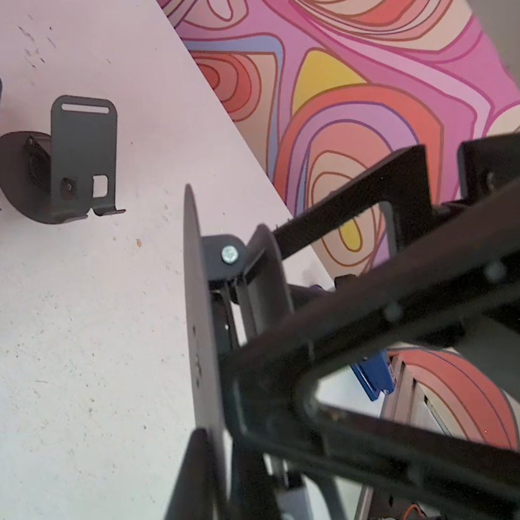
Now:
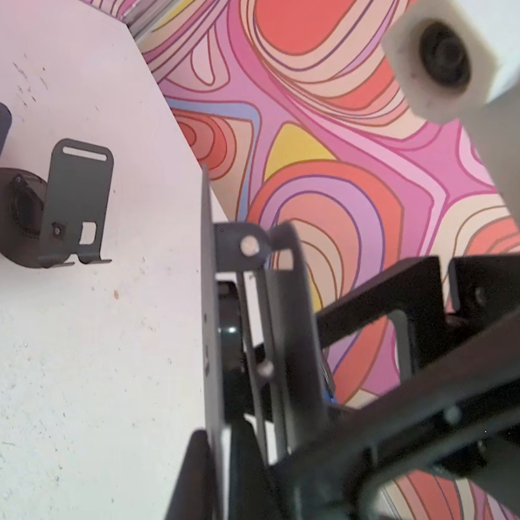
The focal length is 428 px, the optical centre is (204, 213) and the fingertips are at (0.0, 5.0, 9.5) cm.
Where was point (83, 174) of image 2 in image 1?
[87, 129]
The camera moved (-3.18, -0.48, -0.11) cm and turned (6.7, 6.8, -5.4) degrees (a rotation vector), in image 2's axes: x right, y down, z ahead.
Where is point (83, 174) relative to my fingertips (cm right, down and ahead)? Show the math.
In image 1: (87, 129)
Lens distortion: small
Corrected for the turn = (87, 129) rotated by (-6.7, -6.8, 5.4) degrees = (39, 165)
Disparity in x = 39 - 83 = -44 px
Pixels from centre = 39 - 204 = -165 px
Depth = (focal length × move right - pixels from centre × move ahead) / disparity = (428 × (-3.18) - (-165) × (-0.11)) / (-44) = (-1361.04 - 18.15) / (-44) = -1379.19 / (-44) = 31.3 cm
Right of the camera ≈ -8.9 cm
Down from the camera ≈ -2.7 cm
Offset = (right, down, depth) - fingertips = (-8.9, -2.7, 31.3) - (0.0, 5.0, 9.5) = (-8.9, -7.7, 21.8) cm
Between the fingers? no
